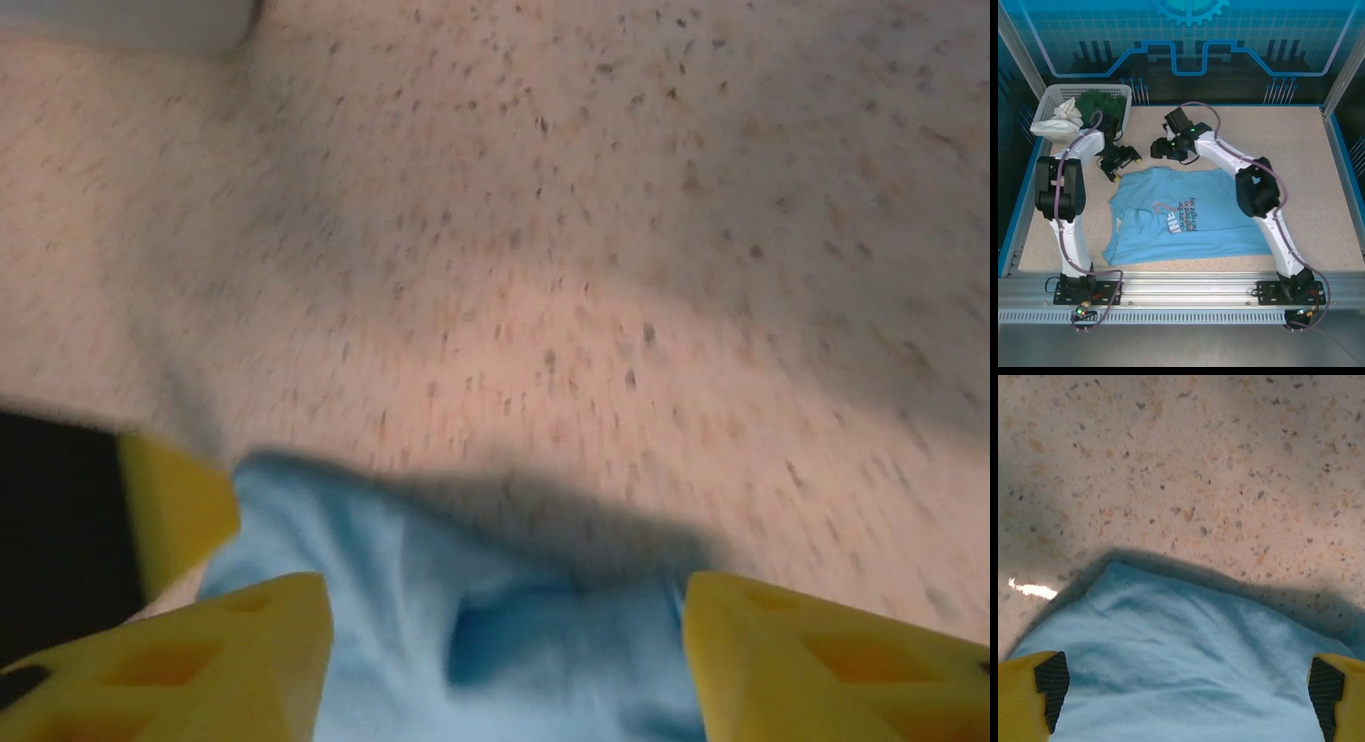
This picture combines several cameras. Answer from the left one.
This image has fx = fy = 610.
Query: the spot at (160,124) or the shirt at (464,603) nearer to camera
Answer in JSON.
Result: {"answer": "shirt at (464,603)"}
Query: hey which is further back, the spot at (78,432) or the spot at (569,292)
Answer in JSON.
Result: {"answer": "spot at (569,292)"}
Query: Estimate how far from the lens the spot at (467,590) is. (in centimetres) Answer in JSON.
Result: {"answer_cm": 14.6}
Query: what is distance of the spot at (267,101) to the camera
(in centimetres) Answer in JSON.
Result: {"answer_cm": 20.9}
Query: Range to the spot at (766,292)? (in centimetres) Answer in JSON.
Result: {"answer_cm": 13.2}
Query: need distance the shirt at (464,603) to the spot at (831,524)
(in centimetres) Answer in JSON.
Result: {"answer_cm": 8.4}
